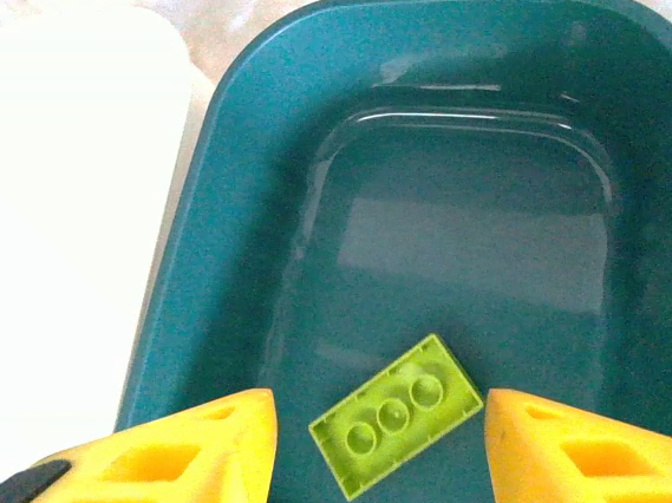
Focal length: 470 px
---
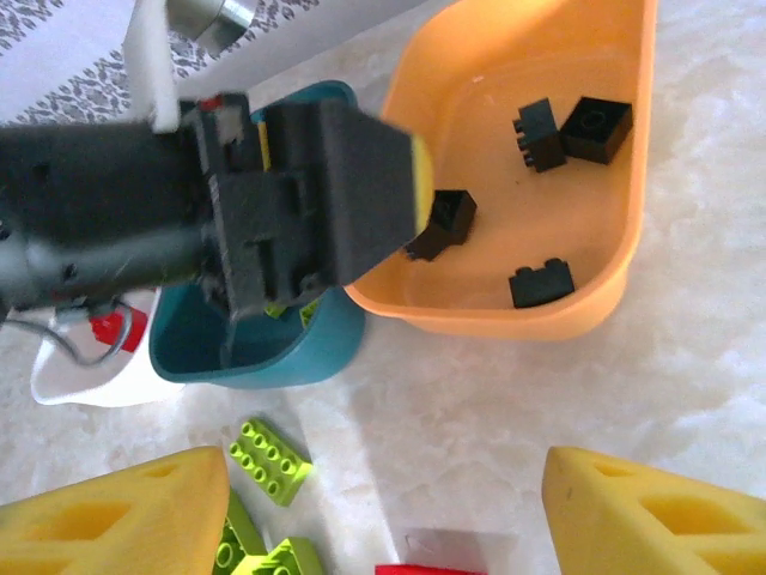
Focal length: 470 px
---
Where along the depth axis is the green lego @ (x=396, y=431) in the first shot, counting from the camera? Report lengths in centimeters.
17.4 centimeters.
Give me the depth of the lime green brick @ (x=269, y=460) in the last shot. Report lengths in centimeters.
31.0 centimeters.
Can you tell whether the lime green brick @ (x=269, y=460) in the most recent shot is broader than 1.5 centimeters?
Yes.
